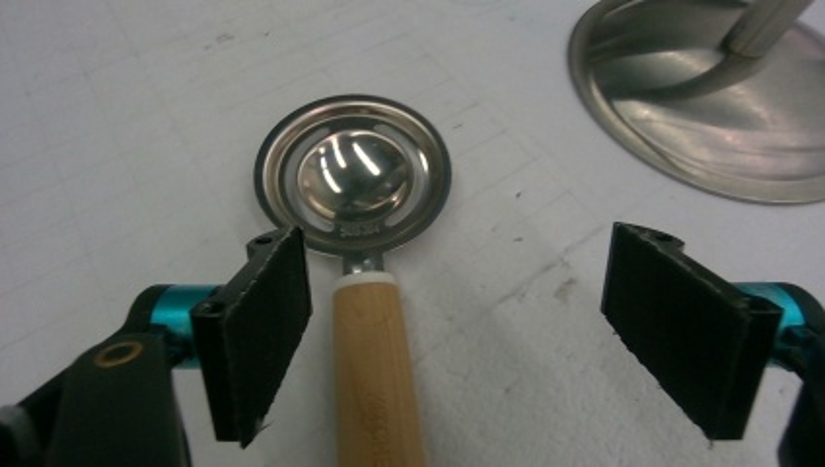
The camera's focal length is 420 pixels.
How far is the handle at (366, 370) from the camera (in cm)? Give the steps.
Real span ~ 2.1 cm
Edges: (336, 372), (410, 368)
Apparent span = sqrt((410 - 336)**2 + (372 - 368)**2) = 74 px
Distance from the camera = focal length * real span / apparent span = 420 * 2.1 / 74 = 11.9 cm
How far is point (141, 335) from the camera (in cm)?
6.5
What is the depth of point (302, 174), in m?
0.164
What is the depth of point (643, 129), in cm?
18.7
